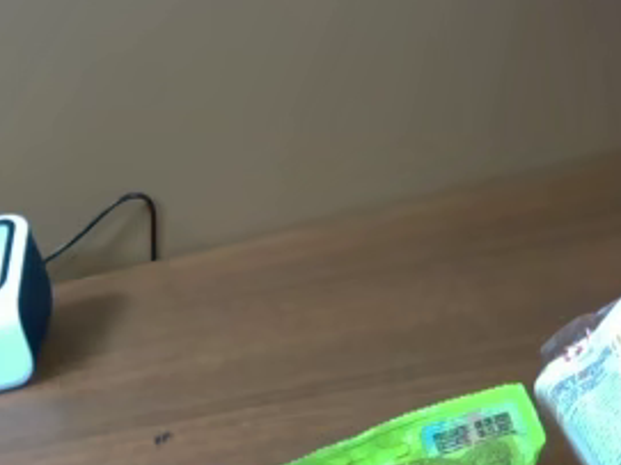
The range from the camera to point column 569, row 8 is 23 inches.
The distance from the camera to point column 493, row 172 comes out to 25 inches.
The camera's distance to point column 92, row 184 is greater than its distance to point column 216, row 381 by 6 inches.
Between point column 216, row 58 and point column 85, row 372, the more distant from the lens is point column 216, row 58.
Seen from the camera, point column 253, row 195 lies at a depth of 25 inches.
Taking depth into account, point column 216, row 58 and point column 569, row 8 are 11 inches apart.
